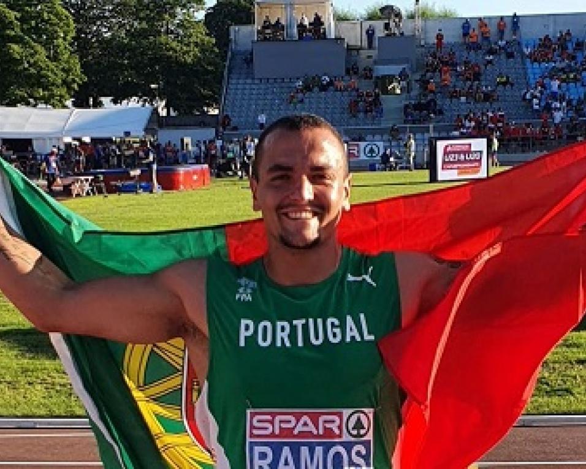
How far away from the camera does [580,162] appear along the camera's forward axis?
3082 millimetres

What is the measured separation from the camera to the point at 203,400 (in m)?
2.48

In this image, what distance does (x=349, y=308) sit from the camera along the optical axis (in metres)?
2.39

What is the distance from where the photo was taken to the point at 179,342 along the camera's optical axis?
3.25 meters

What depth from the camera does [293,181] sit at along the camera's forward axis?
2371mm

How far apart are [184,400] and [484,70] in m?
44.3

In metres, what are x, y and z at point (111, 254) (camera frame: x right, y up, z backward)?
(-0.68, -0.08, -3.32)

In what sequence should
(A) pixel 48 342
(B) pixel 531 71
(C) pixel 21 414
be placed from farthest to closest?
(B) pixel 531 71, (A) pixel 48 342, (C) pixel 21 414

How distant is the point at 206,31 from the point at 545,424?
64.4 meters

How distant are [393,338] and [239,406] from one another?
455mm

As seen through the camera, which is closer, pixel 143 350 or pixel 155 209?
pixel 143 350

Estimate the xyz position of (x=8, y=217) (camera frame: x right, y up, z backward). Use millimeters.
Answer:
(-1011, 59, -3137)

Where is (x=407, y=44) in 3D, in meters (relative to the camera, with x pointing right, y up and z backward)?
(5.95, 9.89, -45.88)

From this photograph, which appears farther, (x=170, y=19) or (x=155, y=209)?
(x=170, y=19)

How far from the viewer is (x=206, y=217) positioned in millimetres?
17625

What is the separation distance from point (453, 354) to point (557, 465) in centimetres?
345

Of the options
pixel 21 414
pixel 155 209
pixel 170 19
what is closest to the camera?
pixel 21 414

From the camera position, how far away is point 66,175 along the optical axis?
2962cm

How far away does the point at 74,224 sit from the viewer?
330 cm

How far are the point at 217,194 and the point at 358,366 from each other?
21.8 meters

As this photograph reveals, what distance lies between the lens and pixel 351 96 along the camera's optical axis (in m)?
44.1

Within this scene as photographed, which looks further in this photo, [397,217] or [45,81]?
[45,81]

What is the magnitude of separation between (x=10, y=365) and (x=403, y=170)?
84.3ft
